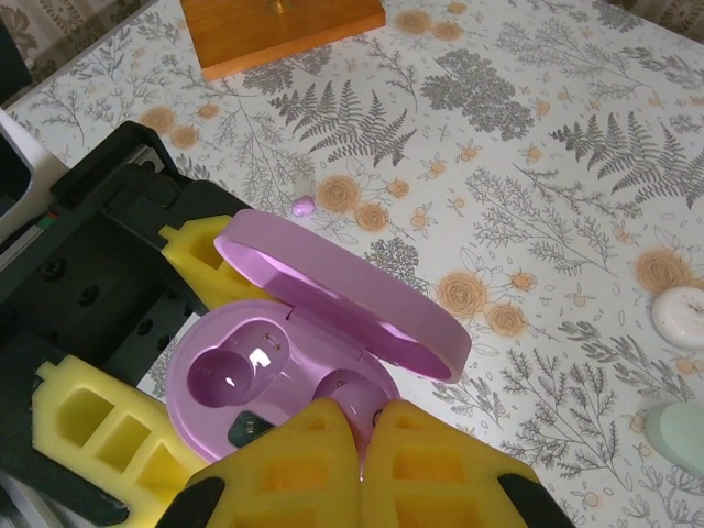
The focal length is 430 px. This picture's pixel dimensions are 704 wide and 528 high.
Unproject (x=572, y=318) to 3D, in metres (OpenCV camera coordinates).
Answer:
(0.180, 0.045, 0.353)

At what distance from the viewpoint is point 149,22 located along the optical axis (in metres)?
0.512

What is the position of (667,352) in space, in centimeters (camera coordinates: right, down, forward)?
(24.9, 7.1, 33.9)

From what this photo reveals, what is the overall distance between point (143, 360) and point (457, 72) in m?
0.430

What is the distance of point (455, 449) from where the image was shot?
7.0cm

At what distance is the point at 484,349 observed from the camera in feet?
1.140

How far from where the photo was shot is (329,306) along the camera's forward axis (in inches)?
4.42

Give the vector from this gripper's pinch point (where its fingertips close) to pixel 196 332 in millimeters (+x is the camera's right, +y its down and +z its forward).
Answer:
(-40, -19, 11)

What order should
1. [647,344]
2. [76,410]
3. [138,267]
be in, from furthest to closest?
[647,344], [138,267], [76,410]

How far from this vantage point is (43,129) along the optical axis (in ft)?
1.505

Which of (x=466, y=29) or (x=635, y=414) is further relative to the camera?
(x=466, y=29)

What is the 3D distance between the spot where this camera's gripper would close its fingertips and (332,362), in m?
0.018

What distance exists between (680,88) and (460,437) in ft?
1.714

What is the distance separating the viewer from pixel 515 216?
1.282 ft

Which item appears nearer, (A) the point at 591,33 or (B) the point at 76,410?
(B) the point at 76,410

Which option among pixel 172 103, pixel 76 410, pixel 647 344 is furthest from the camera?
pixel 172 103

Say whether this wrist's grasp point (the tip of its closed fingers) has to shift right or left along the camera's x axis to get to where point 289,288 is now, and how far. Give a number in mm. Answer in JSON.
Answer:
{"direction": "left", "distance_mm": 18}

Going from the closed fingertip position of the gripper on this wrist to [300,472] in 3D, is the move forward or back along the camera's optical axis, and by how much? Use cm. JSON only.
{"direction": "back", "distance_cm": 2.1}

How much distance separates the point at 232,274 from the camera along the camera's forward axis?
0.117 metres

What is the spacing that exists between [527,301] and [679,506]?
0.173m

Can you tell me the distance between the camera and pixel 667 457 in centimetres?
30.6

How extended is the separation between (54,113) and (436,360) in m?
0.543

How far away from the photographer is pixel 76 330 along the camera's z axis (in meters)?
0.124

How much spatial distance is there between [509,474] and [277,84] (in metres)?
0.473

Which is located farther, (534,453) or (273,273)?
(534,453)

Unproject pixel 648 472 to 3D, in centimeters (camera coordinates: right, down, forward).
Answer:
(21.3, 15.2, 30.8)

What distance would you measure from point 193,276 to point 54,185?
0.160ft
